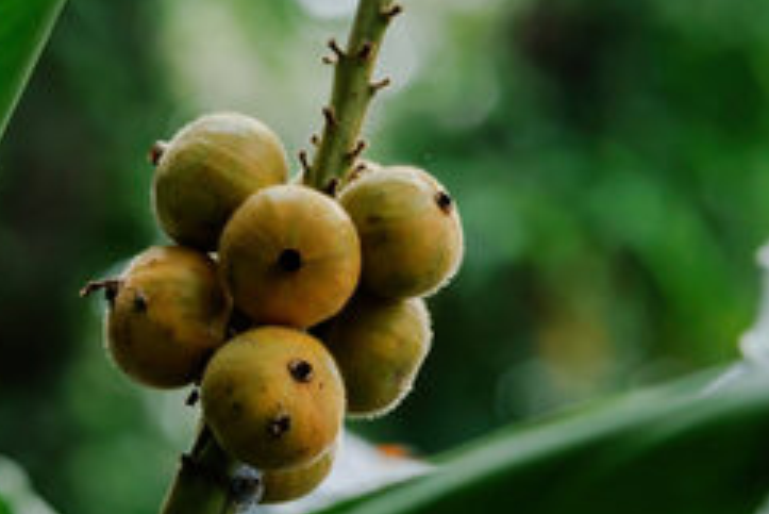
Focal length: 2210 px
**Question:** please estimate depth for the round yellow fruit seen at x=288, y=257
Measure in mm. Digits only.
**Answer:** 312

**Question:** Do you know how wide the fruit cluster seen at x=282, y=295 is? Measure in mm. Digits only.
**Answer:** 54

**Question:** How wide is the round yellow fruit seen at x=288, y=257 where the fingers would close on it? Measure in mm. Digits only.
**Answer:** 20

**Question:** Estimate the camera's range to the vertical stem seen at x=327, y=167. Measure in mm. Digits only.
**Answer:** 326

